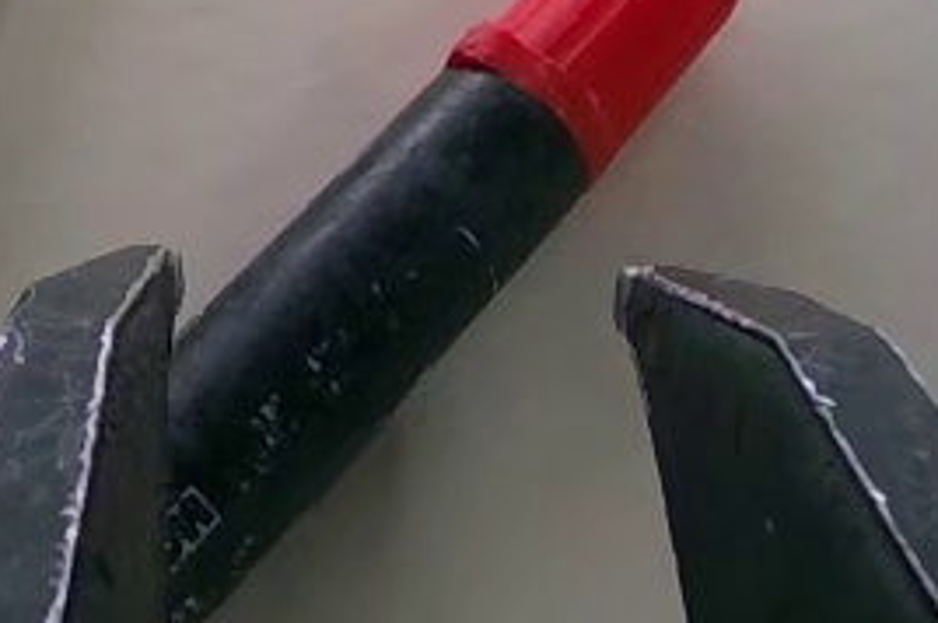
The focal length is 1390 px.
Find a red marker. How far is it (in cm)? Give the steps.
Pixel: (295, 365)
Edge pixels: (335, 182), (478, 312)
Span in pixels = √((478 − 335)² + (312 − 182)²) = 193 px
Physical span ≈ 1.7 cm
Distance from the camera = focal length × physical span ÷ span in pixels = 1390 × 1.7 ÷ 193 = 12.2 cm
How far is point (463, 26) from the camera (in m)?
0.146
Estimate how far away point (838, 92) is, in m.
0.143
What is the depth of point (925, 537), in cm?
6.4
